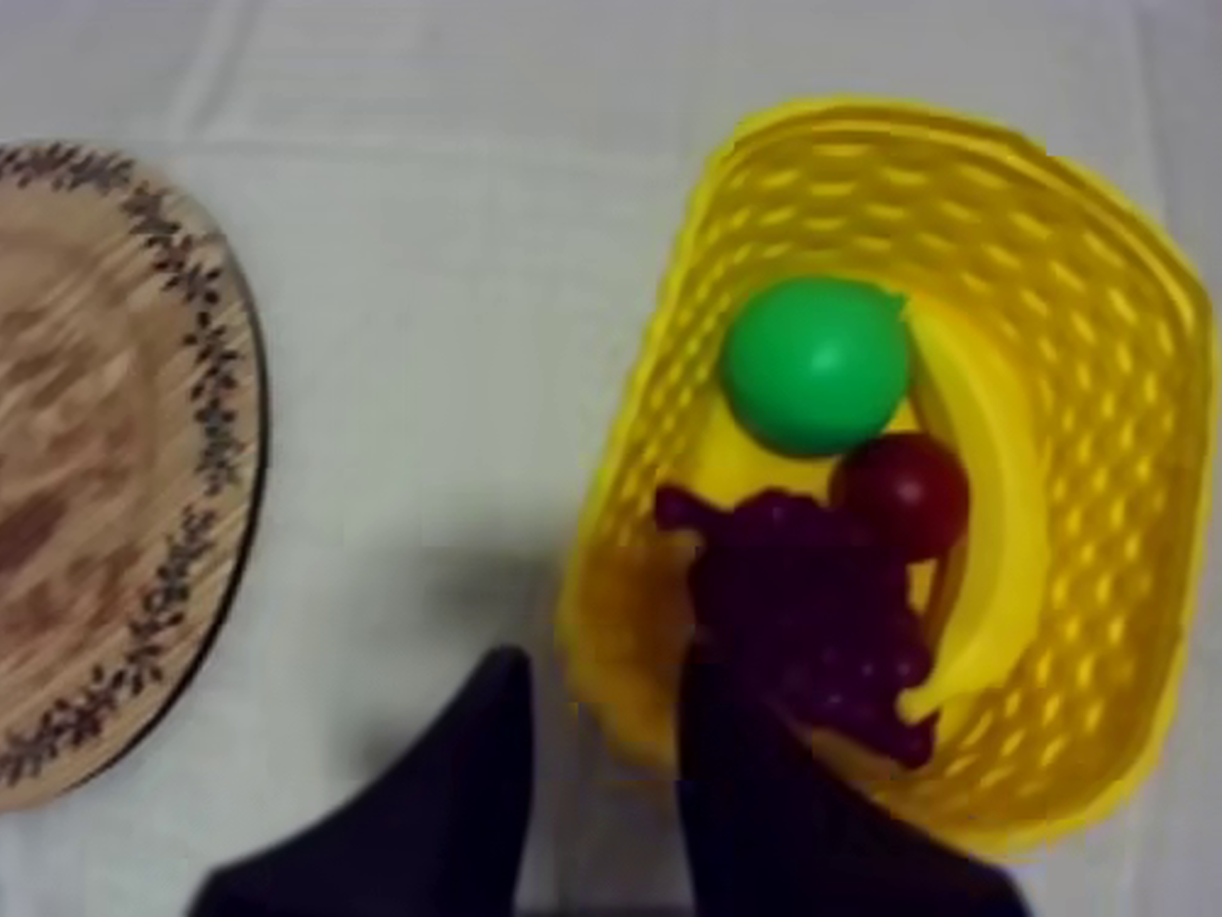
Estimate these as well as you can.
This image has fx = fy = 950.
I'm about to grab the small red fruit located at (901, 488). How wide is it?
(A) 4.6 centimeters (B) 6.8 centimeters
(A) 4.6 centimeters
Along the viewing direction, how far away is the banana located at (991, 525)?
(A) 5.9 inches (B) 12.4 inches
(B) 12.4 inches
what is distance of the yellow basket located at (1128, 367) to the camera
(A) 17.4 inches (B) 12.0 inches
(B) 12.0 inches
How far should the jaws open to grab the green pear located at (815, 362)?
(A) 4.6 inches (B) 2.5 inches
(B) 2.5 inches
